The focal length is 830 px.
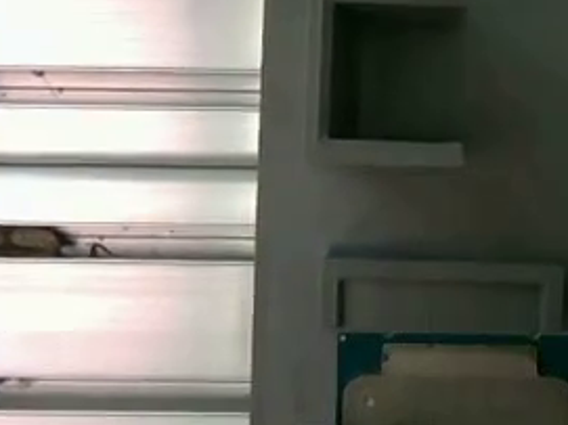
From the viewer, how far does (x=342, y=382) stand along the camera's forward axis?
0.504ft

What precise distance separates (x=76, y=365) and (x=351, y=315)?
0.076 m

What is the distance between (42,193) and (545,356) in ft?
0.443

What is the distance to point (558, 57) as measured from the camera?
0.648 feet

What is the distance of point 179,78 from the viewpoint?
0.217 m

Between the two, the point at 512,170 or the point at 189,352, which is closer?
the point at 512,170

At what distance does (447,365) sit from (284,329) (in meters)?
0.067

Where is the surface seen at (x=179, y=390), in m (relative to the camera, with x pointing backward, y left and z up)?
(-0.226, 0.026, -0.046)

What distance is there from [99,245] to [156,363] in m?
0.034

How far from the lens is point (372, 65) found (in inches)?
8.01

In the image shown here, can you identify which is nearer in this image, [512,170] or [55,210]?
[512,170]

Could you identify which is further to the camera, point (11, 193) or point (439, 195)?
point (11, 193)

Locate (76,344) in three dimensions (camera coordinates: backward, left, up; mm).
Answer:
(-227, 53, -34)

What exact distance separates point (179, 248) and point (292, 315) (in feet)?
0.115

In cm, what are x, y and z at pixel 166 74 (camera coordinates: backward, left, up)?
(-21.7, 2.9, 3.6)

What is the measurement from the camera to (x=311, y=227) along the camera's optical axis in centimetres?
20.9

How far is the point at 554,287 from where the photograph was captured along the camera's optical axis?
192 mm

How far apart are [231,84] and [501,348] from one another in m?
0.100

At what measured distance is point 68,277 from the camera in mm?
225

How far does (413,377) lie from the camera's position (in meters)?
0.152

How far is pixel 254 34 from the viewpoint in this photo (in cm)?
21.2
